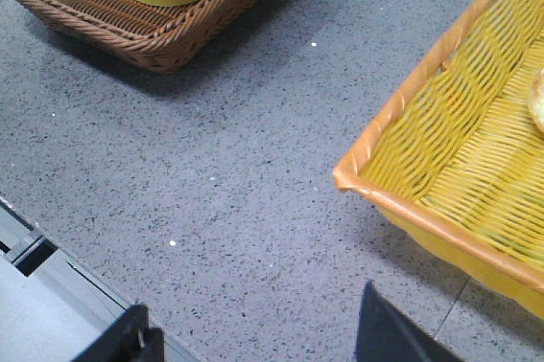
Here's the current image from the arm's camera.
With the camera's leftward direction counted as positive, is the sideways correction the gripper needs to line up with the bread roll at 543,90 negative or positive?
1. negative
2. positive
1.
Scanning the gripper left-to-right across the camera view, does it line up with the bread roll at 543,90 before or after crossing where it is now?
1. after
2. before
1.
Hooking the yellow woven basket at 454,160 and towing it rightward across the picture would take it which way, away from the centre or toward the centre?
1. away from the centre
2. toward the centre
1.
